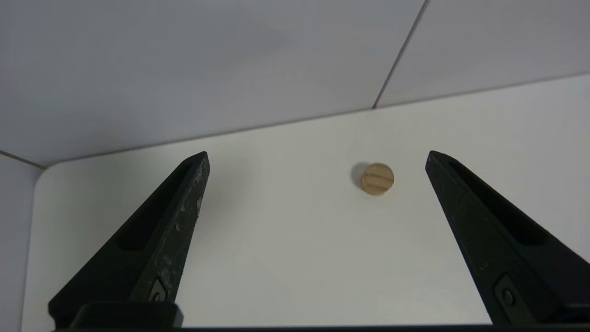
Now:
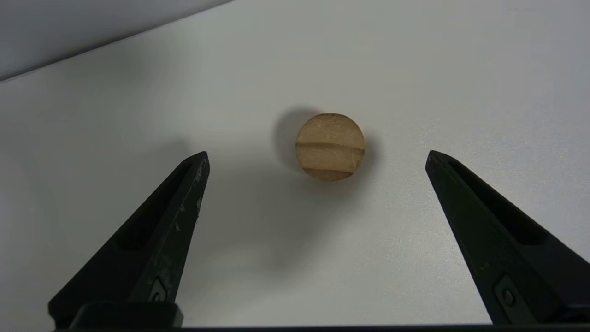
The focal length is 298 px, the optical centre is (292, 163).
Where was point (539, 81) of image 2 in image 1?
[476, 166]
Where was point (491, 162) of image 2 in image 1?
hidden
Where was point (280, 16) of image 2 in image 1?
[356, 123]
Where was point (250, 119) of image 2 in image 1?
[338, 165]
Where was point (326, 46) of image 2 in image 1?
[376, 138]
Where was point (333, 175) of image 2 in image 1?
[379, 190]
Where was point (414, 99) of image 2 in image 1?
[416, 167]
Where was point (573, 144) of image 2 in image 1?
hidden
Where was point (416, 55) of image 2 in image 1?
[418, 147]
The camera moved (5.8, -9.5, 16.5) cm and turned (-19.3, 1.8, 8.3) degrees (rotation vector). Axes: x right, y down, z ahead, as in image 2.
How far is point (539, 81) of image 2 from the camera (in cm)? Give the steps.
Match in image 1: (476, 166)
Lens distortion: small
Corrected for the turn = (476, 166) rotated by (19.3, -1.8, -8.3) degrees = (467, 35)
Shift in x = 467 - 539 = -72 px
Pixels from centre = 467 - 292 = 175 px
Depth = (focal length × move right - pixels from centre × move ahead) / shift = (298 × 5.8 - 175 × 16.5) / (-72) = (1728.4 - 2887.5) / (-72) = -1159.1 / (-72) = 16.1 cm
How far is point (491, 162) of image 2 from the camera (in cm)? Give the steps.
Match in image 1: hidden, so can't triangulate
Depth by eye ≈ 16.3 cm
